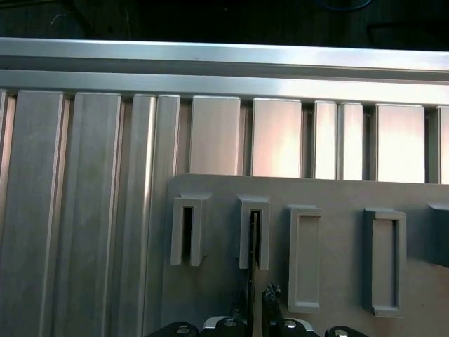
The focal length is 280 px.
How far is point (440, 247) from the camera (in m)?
0.156
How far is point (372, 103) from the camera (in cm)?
18.0
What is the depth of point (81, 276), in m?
0.174
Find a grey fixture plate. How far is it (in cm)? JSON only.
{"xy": [197, 294], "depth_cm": 16.9}
